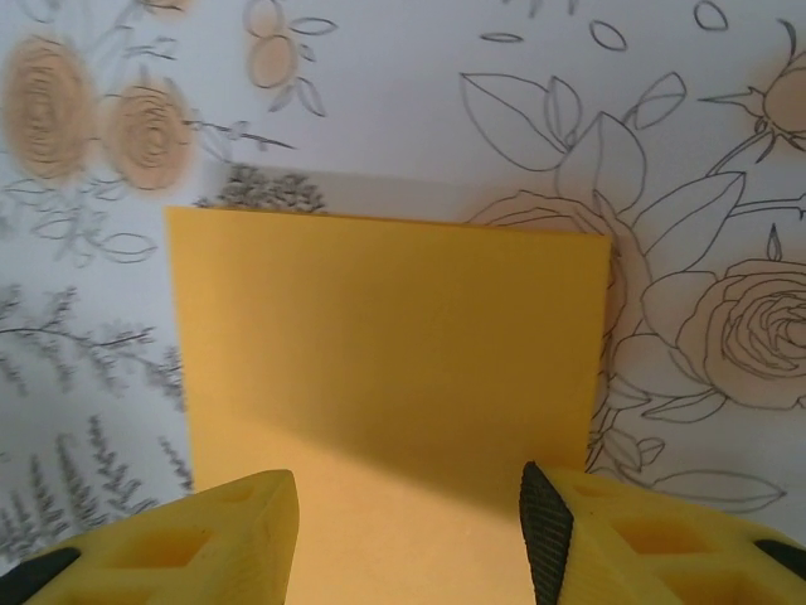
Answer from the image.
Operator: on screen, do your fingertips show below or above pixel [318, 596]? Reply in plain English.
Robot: The fingertips appear above pixel [318, 596] in the picture.
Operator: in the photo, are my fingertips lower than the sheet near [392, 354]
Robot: Yes.
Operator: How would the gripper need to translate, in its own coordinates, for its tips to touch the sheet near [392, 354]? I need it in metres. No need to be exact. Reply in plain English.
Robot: The three-part move needed to put the fingertips on the sheet is 0.00 m to the left, 0.02 m up and 0.02 m forward.
